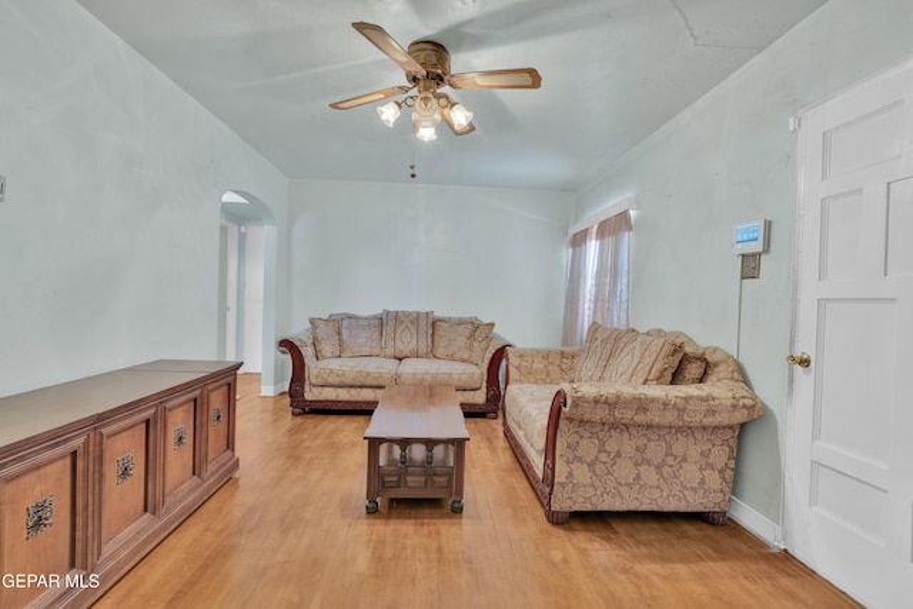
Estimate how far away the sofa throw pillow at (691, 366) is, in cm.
239.6
